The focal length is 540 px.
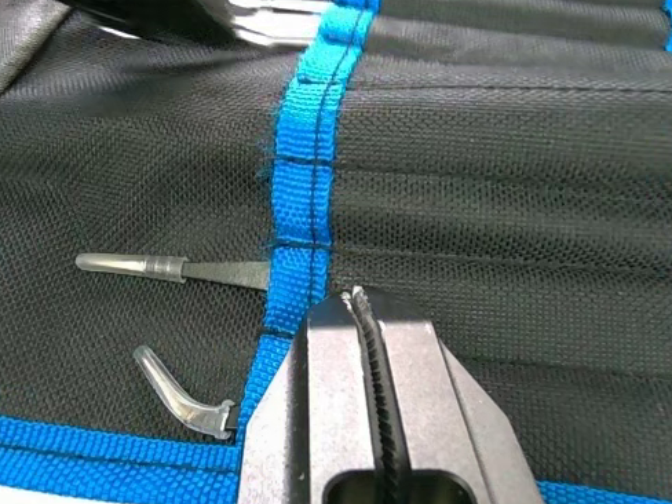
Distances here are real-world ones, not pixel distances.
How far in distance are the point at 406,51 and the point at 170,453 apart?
114 mm

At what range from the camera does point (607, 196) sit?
4.32 inches

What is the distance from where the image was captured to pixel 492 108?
11.5 centimetres

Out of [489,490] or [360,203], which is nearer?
[489,490]

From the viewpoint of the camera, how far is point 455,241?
4.31 inches

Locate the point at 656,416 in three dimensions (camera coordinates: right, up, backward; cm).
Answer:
(5.7, -2.9, -9.8)

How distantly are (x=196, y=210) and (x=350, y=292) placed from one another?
1.76 inches

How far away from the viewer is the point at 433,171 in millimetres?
111

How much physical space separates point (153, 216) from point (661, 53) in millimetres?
129

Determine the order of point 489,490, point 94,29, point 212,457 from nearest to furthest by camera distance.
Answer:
1. point 489,490
2. point 212,457
3. point 94,29

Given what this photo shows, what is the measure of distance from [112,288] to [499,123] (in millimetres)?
88

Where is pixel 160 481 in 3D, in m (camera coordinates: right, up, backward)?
(-0.031, -0.041, -0.093)

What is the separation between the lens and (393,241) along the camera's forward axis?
110 millimetres

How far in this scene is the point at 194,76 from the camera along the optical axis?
132mm

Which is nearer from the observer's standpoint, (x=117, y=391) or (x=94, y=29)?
(x=117, y=391)

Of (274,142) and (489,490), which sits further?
(274,142)

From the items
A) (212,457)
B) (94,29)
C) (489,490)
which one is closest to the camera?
(489,490)

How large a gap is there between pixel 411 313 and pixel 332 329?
0.041ft

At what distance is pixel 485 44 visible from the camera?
0.501 ft

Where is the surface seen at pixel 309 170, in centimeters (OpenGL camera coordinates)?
(-0.6, 1.7, -11.0)

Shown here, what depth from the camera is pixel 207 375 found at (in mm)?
105

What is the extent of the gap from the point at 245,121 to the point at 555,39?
85 mm

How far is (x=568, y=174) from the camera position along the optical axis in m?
0.109
